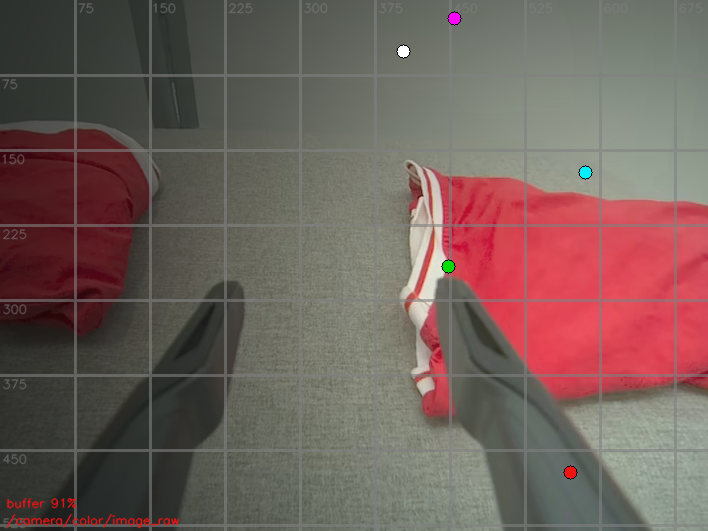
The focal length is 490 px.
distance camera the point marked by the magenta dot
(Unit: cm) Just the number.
61.4

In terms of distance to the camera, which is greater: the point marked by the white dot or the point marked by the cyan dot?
point marked by the white dot

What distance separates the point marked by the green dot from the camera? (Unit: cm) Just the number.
26.1

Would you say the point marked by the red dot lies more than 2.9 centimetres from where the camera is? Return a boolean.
True

